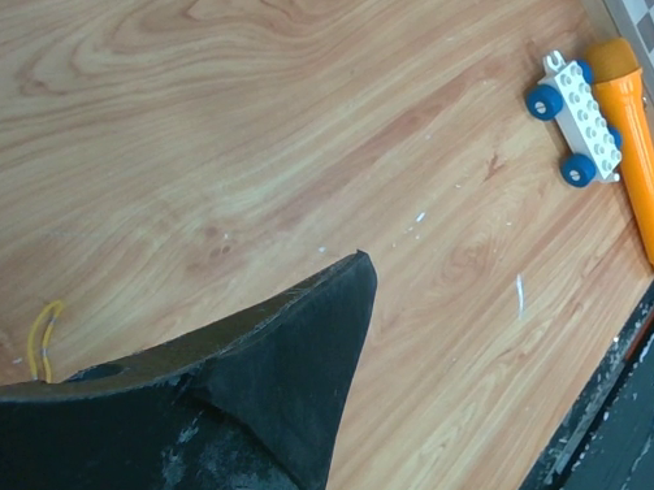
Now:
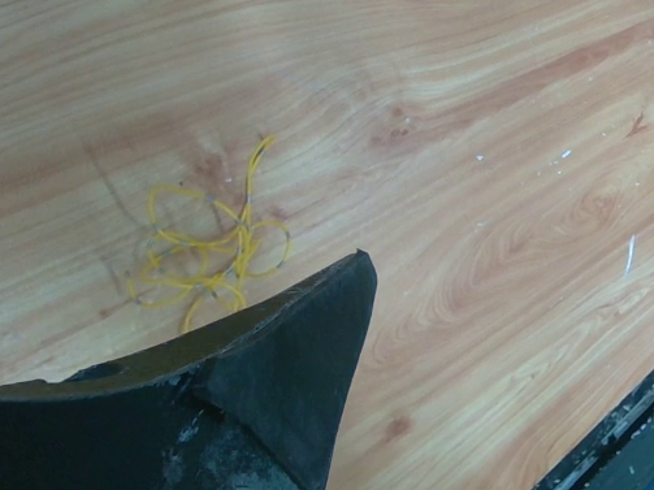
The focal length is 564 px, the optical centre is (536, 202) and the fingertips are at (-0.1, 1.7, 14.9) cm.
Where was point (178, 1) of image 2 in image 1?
out of view
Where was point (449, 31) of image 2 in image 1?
[251, 135]
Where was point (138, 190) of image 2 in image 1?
out of view
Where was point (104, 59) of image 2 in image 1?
out of view
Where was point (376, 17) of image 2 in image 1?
[158, 144]
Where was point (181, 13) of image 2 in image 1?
out of view
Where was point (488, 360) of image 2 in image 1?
[387, 446]
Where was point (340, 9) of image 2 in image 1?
[111, 148]
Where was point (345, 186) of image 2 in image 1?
[168, 324]
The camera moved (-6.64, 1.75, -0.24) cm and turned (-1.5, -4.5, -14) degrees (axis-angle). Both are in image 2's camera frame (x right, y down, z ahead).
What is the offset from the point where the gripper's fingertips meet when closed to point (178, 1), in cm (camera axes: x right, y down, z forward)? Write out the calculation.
Match in image 1: out of view, so can't triangulate
Depth: about 22.6 cm
Right of the camera: about -14.5 cm
Down from the camera: about -8.2 cm
Offset = (right, down, depth) - fingertips = (-14.5, -8.2, 22.6) - (-0.1, 1.7, 14.9) = (-14.4, -9.9, 7.7) cm
Between the fingers? no
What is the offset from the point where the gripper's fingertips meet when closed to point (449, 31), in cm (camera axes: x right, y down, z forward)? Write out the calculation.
Match in image 1: (251, 135)
Lens distortion: small
Corrected for the turn = (251, 135) rotated by (1.5, 4.5, 14) degrees = (328, 63)
Parallax in x = 328 - 449 = -121 px
Pixels from centre = 328 - 536 = -208 px
Depth = (focal length * move right - pixels from centre * move ahead) / parallax = (564 * (-6.64) - (-208) * (-0.24)) / (-121) = (-3744.96 - 49.92) / (-121) = -3794.88 / (-121) = 31.4 cm
Right of the camera = (x - centre x) * depth / focal length = (449 - 536) * 31.4 / 564 = -4.8 cm
Down from the camera = (y - centre y) * depth / focal length = (31 - 202) * 31.4 / 564 = -9.5 cm
Offset = (right, down, depth) - fingertips = (-4.8, -9.5, 31.4) - (-0.1, 1.7, 14.9) = (-4.7, -11.2, 16.5) cm
Between the fingers? no
